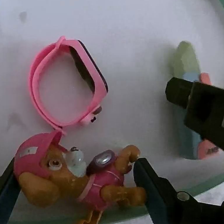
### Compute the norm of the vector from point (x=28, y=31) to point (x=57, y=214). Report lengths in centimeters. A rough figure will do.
I'd say 15 cm.

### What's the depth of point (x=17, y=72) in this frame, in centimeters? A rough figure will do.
12 cm from the camera.

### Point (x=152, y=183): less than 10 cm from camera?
Yes

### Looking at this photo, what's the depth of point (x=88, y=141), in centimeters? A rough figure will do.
Close to 13 cm.

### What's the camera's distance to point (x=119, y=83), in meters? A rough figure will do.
It's about 0.14 m away.

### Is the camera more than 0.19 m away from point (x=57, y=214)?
No

